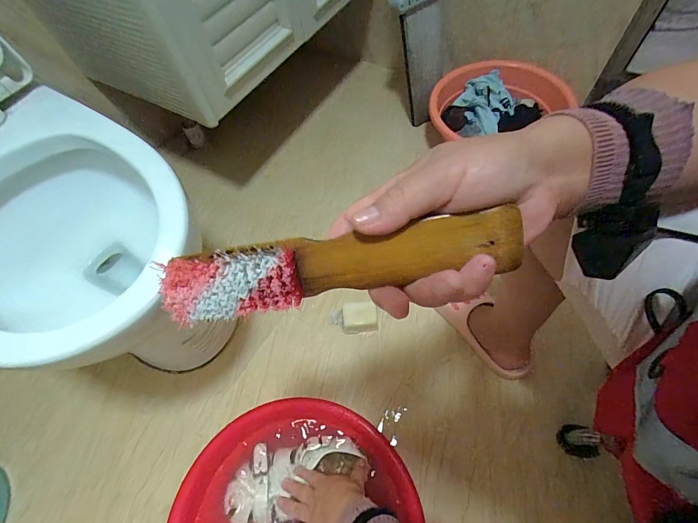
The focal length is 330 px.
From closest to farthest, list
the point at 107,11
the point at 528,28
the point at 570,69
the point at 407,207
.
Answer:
the point at 407,207, the point at 107,11, the point at 570,69, the point at 528,28

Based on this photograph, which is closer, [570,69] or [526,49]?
[570,69]

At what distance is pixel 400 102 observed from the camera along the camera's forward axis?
105.2 centimetres

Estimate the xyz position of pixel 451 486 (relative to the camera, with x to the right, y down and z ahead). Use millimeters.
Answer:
(186, 407, 600)

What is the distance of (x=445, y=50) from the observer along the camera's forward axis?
3.047 ft

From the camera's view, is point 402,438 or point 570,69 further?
point 570,69

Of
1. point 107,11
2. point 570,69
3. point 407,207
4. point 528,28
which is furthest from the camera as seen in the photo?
point 528,28

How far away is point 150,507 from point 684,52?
1889mm

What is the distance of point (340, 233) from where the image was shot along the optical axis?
0.222 metres

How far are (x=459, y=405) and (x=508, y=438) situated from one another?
0.101 m

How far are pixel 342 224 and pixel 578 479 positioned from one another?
26.66 inches

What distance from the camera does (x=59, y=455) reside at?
66.6cm

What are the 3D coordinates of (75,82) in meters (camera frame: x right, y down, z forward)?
(-0.676, -0.443, 0.820)

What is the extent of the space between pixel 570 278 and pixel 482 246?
0.226m

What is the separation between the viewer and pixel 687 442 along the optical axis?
24.4 centimetres

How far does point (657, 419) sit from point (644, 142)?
0.209 metres

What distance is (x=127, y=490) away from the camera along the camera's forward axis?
2.097ft

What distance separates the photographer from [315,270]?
8.04 inches

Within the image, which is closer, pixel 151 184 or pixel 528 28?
pixel 151 184

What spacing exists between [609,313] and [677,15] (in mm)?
1202

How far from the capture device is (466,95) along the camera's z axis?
87.4 centimetres

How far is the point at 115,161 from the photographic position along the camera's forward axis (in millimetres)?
554

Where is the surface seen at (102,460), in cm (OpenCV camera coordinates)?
(-48.9, 39.6, 65.9)
